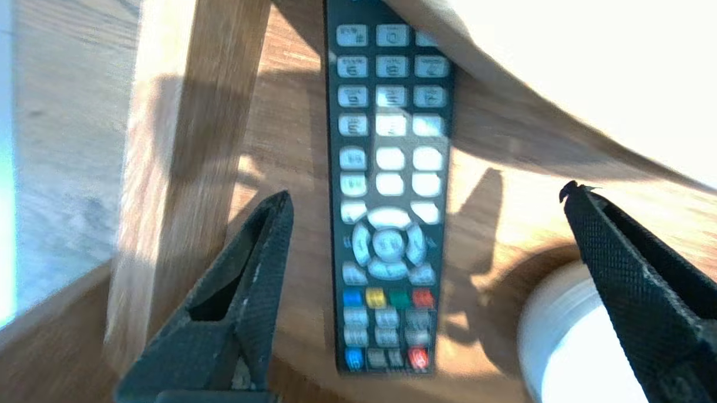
Do you see a black remote control anywhere? Format: JSON
Answer: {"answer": true}
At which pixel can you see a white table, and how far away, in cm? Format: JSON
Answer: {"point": null, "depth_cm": null}
